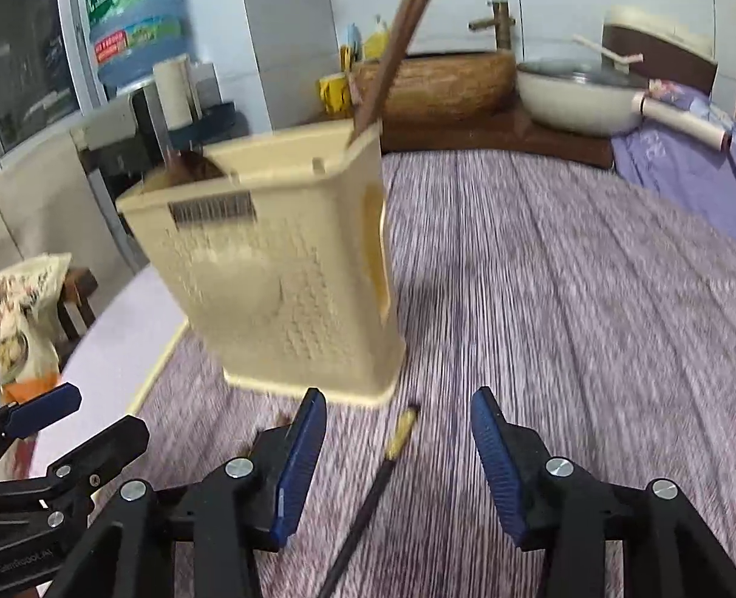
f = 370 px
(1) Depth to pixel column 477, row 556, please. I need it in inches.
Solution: around 5.8 inches
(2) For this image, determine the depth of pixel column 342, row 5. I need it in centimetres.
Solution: around 93.1 centimetres
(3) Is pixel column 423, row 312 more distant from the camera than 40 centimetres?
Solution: no
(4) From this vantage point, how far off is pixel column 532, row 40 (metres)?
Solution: around 0.791 metres
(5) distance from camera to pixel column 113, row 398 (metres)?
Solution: around 0.273 metres
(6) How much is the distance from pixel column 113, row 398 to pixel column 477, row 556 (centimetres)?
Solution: around 31.2 centimetres
